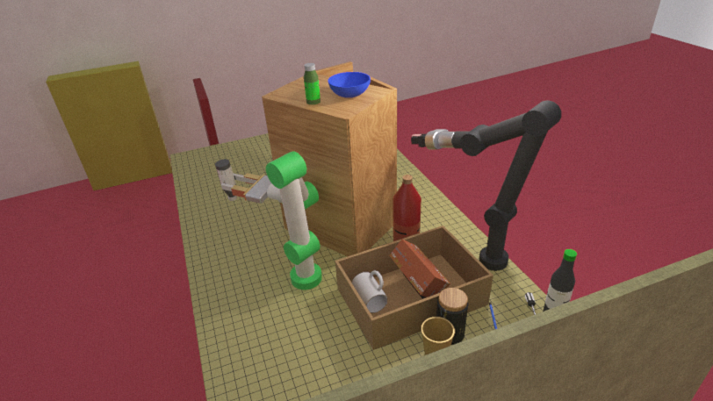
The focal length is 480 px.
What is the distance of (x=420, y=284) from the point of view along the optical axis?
4.346 ft

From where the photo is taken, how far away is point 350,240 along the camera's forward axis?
157.5cm

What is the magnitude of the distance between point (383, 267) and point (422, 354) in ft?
1.078

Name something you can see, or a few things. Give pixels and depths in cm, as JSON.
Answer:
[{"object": "cup", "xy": [436, 332], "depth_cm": 127.7}, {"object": "mug", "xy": [370, 290], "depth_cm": 138.7}, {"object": "bottle", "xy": [226, 175], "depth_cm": 157.9}, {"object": "jar", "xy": [454, 311], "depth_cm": 123.0}]

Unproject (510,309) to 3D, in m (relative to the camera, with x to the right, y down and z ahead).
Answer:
(0.452, 0.320, 1.404)

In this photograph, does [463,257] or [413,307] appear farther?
[463,257]

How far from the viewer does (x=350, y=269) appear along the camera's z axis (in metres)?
1.472

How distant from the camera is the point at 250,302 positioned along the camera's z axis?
1.475 m

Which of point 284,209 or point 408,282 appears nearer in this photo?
point 284,209

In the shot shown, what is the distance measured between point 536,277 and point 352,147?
149.5cm

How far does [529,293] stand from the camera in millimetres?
1422

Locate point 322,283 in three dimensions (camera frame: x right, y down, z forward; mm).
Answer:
(-109, 268, 1527)

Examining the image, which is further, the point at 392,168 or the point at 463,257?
the point at 392,168

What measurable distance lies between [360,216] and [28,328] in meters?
1.884

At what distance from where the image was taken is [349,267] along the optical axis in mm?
1463

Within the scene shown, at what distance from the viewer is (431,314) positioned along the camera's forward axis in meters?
1.331

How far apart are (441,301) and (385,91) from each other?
650mm

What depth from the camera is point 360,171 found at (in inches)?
57.13
